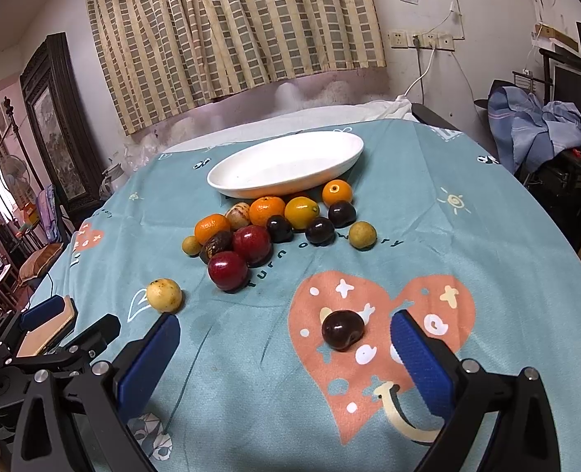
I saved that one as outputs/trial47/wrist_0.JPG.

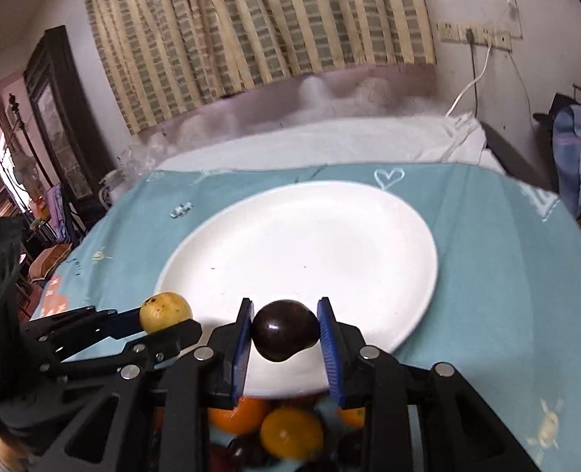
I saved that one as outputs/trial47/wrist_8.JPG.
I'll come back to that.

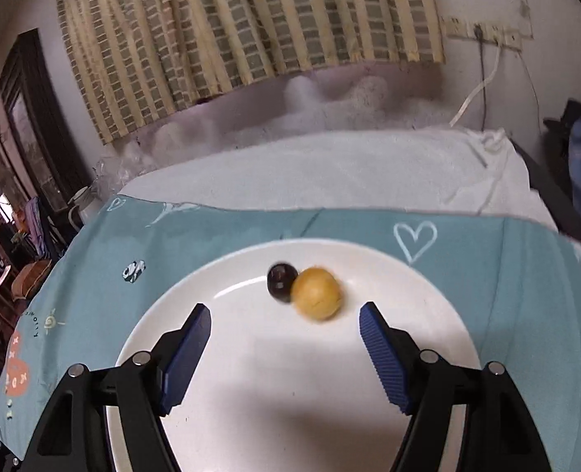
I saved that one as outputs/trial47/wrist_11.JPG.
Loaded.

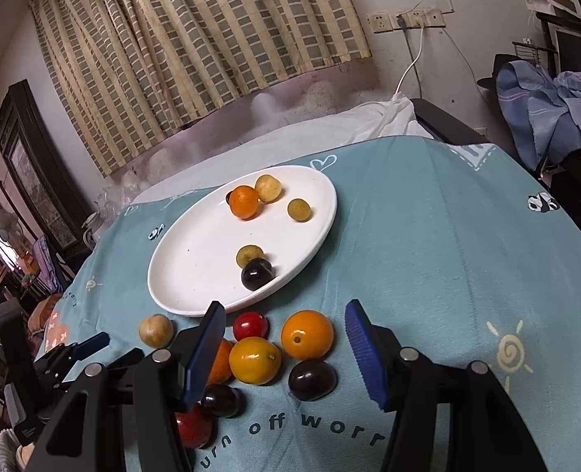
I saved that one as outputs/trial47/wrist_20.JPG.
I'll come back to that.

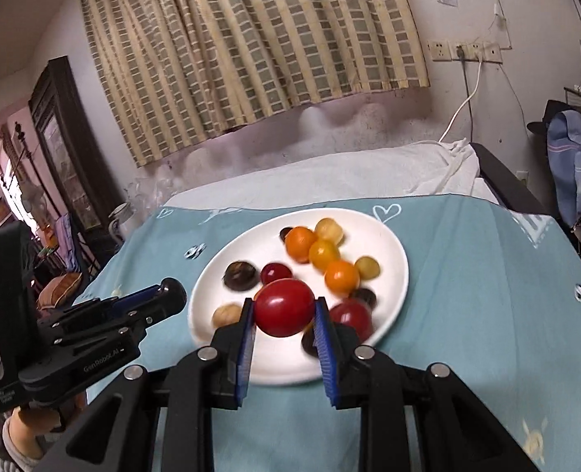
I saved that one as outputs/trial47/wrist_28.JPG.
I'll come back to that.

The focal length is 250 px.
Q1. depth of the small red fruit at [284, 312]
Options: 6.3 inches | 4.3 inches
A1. 4.3 inches

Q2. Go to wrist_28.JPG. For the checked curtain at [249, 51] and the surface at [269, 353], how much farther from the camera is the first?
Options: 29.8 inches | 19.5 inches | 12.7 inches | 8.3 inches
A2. 19.5 inches

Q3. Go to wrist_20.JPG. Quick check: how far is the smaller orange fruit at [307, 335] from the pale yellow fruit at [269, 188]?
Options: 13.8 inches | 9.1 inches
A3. 9.1 inches

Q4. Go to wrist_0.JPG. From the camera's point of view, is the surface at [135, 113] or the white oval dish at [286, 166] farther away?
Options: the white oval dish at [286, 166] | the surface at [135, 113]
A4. the surface at [135, 113]

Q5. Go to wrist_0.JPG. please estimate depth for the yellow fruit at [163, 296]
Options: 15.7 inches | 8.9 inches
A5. 8.9 inches

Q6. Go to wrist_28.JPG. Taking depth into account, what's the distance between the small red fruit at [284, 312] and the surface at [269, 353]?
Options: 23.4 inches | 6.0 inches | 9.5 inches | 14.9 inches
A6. 6.0 inches

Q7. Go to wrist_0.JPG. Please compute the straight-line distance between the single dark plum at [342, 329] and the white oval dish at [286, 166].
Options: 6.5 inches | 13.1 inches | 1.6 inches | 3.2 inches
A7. 13.1 inches

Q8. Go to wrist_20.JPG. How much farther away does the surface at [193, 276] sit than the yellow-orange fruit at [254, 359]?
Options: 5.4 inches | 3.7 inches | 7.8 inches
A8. 5.4 inches

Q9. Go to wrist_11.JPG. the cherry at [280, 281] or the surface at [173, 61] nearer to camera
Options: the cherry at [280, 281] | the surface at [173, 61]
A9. the cherry at [280, 281]

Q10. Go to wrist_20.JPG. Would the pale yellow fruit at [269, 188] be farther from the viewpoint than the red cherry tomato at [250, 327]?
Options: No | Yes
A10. Yes

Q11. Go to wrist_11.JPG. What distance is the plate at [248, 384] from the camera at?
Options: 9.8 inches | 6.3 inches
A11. 6.3 inches

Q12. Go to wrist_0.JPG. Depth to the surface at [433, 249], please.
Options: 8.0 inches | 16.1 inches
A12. 8.0 inches

